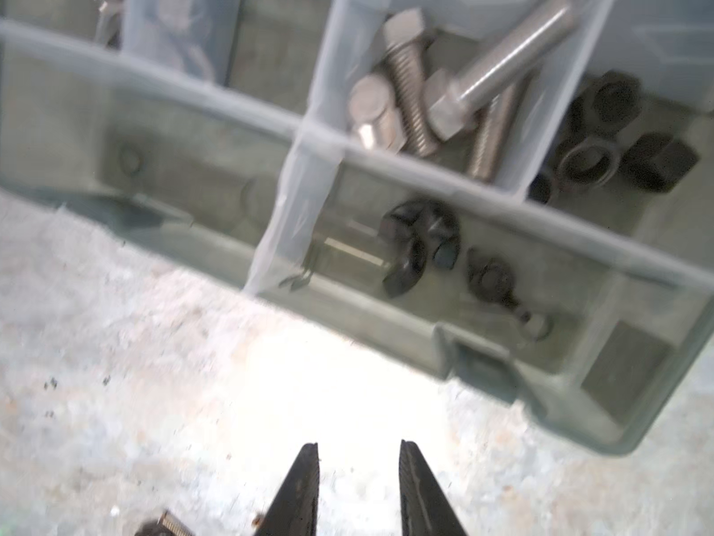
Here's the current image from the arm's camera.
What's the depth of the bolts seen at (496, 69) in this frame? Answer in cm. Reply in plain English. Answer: The distance between the lens and the bolts seen at (496, 69) is 11 cm.
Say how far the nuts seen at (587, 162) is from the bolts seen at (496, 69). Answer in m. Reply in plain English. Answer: The distance of the nuts seen at (587, 162) from the bolts seen at (496, 69) is about 0.05 m.
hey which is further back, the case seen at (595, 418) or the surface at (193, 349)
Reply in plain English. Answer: Seen from the camera, of the case seen at (595, 418) and the surface at (193, 349) the further one is the surface at (193, 349).
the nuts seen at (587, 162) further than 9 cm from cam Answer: yes
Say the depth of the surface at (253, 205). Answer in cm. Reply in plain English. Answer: The camera is separated from the surface at (253, 205) by 17 cm.
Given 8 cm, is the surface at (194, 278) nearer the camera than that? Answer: no
